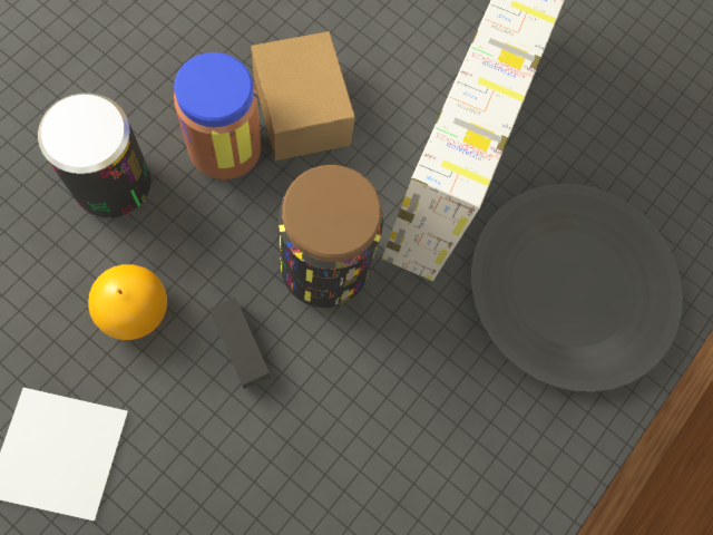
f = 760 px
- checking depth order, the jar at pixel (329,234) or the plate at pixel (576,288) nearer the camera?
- The jar, it seems.
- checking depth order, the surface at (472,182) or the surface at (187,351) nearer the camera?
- The surface at (472,182), it seems.
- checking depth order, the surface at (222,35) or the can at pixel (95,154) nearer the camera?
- The can at pixel (95,154), it seems.
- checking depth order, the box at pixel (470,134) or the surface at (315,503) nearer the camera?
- The box at pixel (470,134), it seems.
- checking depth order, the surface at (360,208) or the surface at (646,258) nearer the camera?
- The surface at (360,208), it seems.
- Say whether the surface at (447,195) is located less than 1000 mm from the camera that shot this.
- Yes.
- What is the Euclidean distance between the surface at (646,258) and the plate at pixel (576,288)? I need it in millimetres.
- Just about 77 mm.
